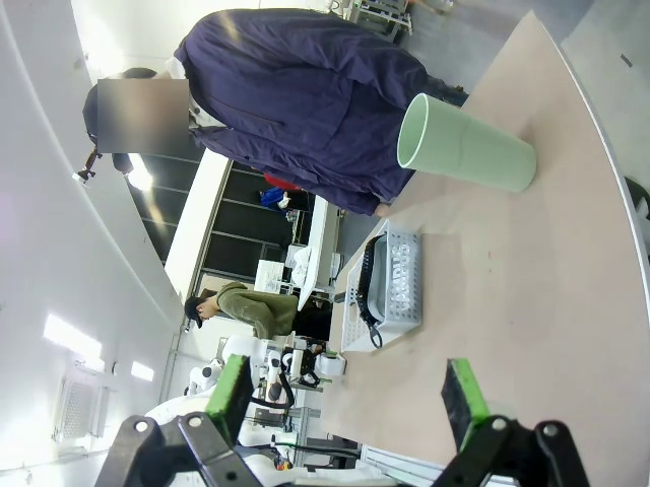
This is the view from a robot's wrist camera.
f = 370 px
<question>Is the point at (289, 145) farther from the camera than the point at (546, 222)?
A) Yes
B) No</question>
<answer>A</answer>
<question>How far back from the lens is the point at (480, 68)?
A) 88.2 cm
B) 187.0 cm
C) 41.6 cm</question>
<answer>B</answer>
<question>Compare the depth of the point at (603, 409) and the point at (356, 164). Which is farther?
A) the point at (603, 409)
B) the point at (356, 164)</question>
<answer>B</answer>
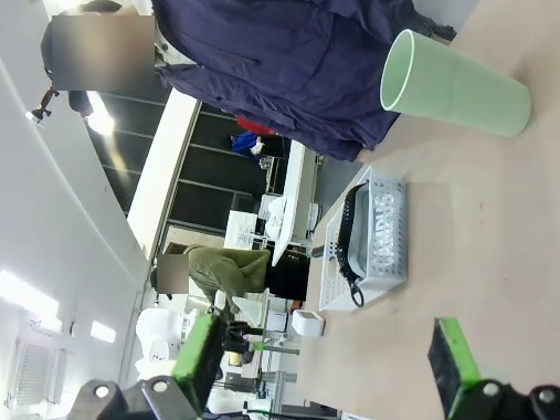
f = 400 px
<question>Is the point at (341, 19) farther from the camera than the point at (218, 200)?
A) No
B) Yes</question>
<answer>A</answer>
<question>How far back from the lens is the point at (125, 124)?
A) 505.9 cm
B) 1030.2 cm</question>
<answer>A</answer>
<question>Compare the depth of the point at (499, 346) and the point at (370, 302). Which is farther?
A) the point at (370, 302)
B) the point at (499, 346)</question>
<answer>A</answer>
